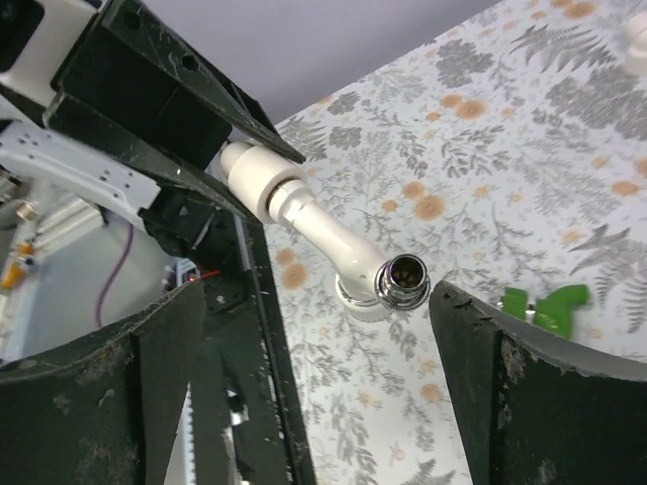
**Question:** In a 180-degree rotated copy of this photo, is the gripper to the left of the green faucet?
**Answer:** no

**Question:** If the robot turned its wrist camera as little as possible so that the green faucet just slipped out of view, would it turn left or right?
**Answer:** left

